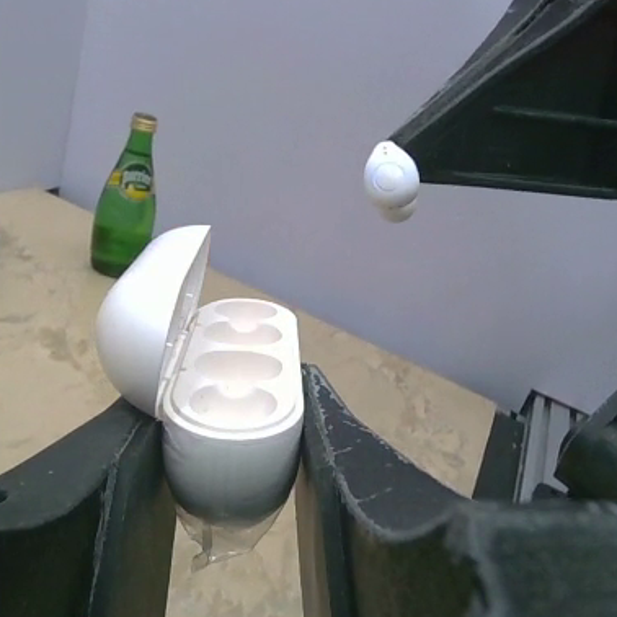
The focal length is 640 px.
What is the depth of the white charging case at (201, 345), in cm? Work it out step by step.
Physical size ≈ 5.4 cm
Opposite edges: (147, 248), (285, 498)
Size in pixels = √((285 − 147)² + (498 − 248)²) = 286 px
Distance = focal length × physical size / size in pixels = 640 × 5.4 / 286 = 12.1 cm
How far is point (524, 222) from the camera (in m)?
0.71
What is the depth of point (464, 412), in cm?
68.7
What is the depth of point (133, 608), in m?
0.09
